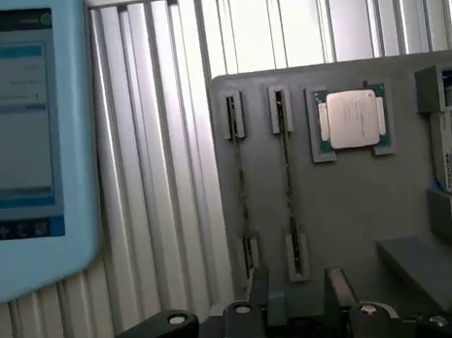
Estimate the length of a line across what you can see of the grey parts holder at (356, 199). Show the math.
True size ≈ 18.6 cm
Edges: (338, 63), (362, 296)
Size in pixels = √((362 - 338)² + (296 - 63)²) = 234 px
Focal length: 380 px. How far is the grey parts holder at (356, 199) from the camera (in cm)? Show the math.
Distance = focal length × true size / size in pixels = 380 × 18.6 / 234 = 30.2 cm
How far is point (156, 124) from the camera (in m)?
0.312
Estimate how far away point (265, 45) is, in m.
0.310
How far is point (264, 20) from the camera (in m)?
0.310
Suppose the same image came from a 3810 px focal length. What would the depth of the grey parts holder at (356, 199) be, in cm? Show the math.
Distance = focal length × true size / size in pixels = 3810 × 18.6 / 234 = 302.8 cm
